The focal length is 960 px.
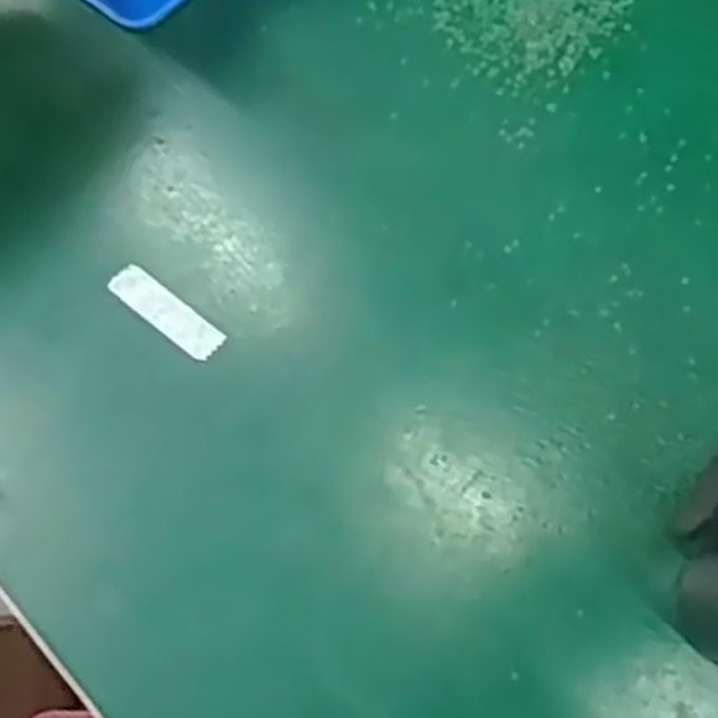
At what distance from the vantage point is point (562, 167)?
27.6cm

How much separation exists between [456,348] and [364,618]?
77 millimetres

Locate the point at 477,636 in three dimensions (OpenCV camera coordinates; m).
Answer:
(0.032, 0.074, 0.257)

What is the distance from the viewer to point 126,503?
0.274 meters

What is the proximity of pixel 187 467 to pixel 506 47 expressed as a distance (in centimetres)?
15.6

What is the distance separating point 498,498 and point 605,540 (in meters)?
0.031

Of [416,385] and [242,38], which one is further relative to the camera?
[242,38]

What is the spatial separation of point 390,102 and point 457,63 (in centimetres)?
2.4

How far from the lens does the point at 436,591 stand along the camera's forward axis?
261mm

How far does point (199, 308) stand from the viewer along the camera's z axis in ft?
0.928

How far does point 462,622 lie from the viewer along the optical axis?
0.849 ft

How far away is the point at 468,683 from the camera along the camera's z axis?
25.5 cm

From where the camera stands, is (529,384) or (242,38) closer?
(529,384)

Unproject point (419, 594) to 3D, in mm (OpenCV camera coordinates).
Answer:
(17, 63, 261)

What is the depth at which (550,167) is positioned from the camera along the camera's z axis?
0.907ft

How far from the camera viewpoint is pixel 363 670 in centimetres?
26.1

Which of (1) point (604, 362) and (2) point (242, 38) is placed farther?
(2) point (242, 38)

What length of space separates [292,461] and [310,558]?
0.088ft

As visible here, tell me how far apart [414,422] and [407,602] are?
0.157 feet

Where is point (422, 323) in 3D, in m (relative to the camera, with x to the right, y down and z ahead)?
(0.019, -0.010, 0.273)

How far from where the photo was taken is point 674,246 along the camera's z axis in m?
0.265
